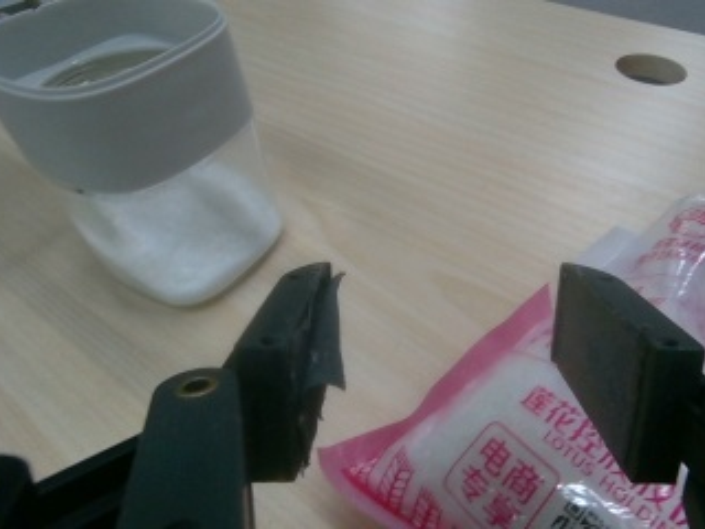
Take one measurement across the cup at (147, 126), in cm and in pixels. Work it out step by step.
True size ≈ 7.5 cm
Endpoints: (60, 187), (237, 64)
Size in the image = √((237 − 60)² + (187 − 64)²) = 216 px
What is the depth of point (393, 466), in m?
0.142
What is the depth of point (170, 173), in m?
0.160
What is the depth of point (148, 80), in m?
0.141
